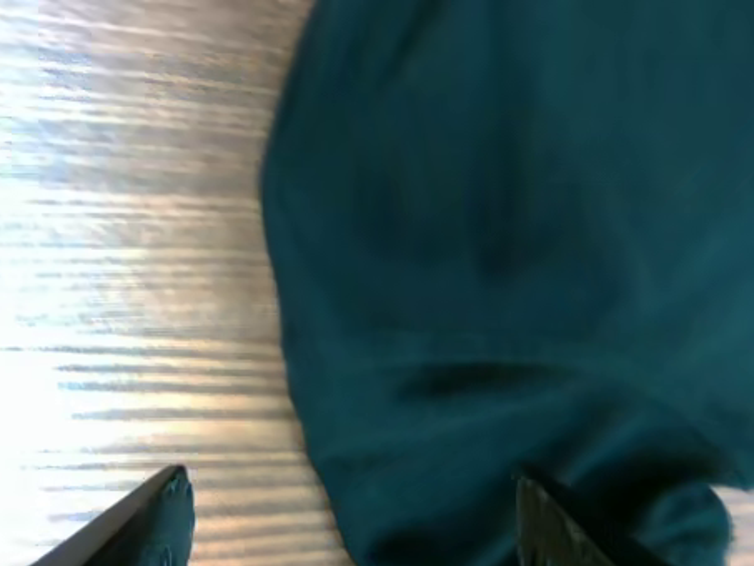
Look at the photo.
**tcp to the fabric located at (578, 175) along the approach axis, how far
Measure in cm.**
8.5cm along the approach axis.

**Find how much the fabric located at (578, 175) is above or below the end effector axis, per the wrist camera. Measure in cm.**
3.6cm up.

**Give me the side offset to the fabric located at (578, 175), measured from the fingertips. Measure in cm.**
About 6.4cm right, I think.

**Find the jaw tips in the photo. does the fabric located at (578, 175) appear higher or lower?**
The fabric located at (578, 175) is higher in the photo.

